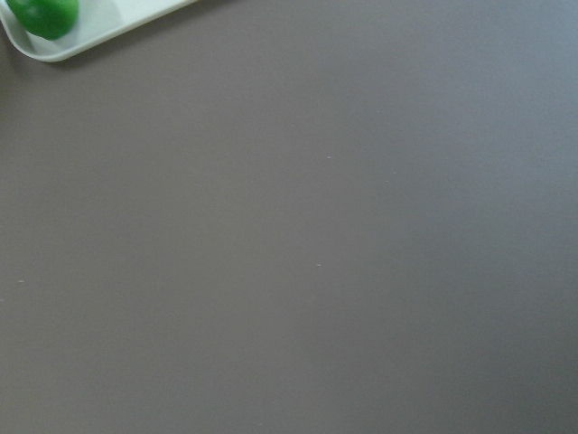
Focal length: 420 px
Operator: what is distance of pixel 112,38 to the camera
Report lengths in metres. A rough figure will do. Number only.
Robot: 0.36
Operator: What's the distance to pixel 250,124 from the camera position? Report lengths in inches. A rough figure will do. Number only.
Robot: 14
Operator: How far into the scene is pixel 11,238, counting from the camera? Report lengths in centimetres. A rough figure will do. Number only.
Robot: 34
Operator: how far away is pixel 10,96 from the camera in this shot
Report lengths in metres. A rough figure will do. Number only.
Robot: 0.35
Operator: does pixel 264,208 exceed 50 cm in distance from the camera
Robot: No
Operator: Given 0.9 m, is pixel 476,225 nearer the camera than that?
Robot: Yes
